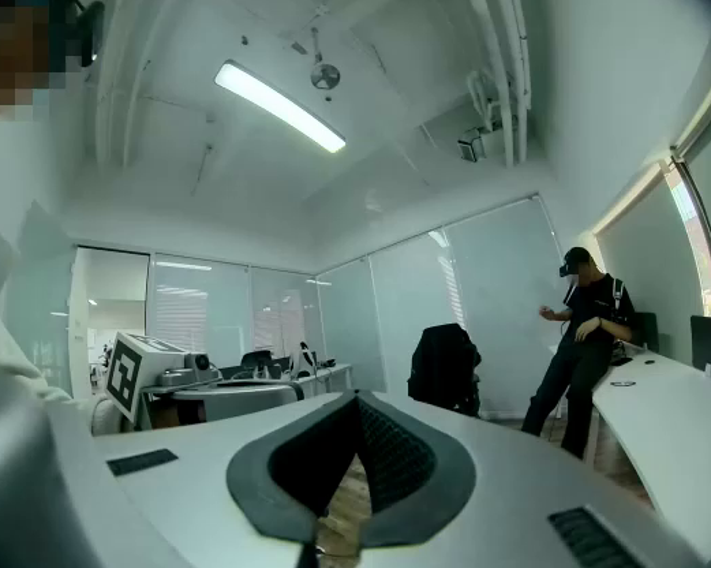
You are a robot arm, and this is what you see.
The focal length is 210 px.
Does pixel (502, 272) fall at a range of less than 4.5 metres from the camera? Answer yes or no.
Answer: Yes
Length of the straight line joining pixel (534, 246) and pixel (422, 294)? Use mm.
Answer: Around 1336 millimetres, point to point.
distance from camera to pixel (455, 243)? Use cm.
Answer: It's 220.3 centimetres away.
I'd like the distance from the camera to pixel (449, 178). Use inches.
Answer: Approximately 88.6 inches.
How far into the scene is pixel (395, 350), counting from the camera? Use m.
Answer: Close to 2.547 metres.
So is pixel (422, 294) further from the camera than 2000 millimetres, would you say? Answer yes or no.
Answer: Yes
